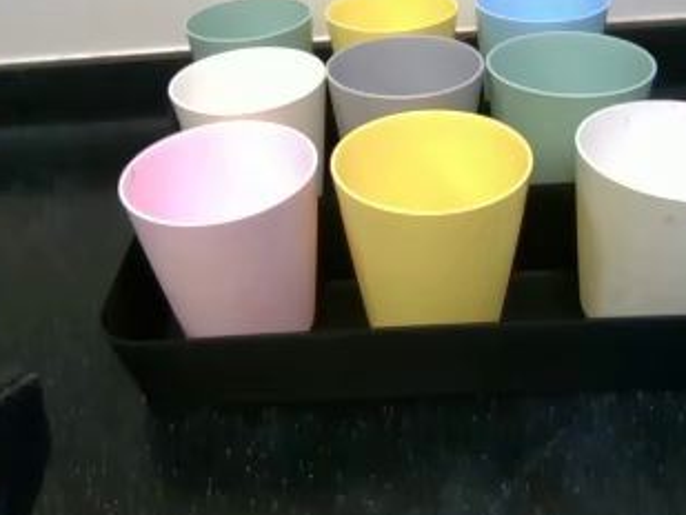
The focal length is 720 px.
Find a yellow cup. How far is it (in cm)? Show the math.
Location: (434, 167)
Endpoints: (429, 111), (439, 321)
Size in the image = sqrt((439 - 429)**2 + (321 - 111)**2) = 210 px
Actual size ~ 8.6 cm
Distance from the camera = focal length * actual size / size in the image = 720 * 8.6 / 210 = 29.5 cm
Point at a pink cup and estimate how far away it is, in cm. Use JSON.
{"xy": [216, 187], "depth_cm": 30.6}
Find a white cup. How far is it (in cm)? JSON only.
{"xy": [684, 165], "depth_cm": 28.6}
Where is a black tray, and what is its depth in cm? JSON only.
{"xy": [551, 349], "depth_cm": 26.6}
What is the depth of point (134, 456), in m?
0.277
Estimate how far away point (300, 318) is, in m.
0.289
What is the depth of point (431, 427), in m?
0.278
